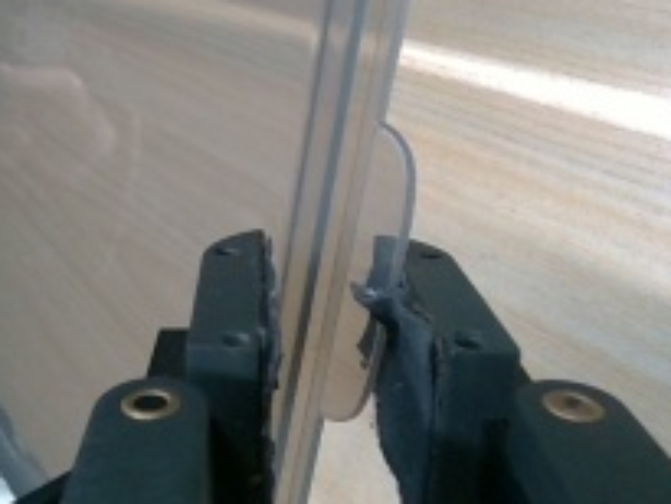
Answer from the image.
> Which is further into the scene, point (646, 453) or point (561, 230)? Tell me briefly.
Point (561, 230), by depth.
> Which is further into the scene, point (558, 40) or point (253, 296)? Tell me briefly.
Point (558, 40), by depth.
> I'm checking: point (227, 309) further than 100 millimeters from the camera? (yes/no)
No
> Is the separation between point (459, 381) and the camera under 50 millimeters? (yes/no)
No
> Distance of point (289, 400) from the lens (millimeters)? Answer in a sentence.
Its depth is about 92 millimeters.
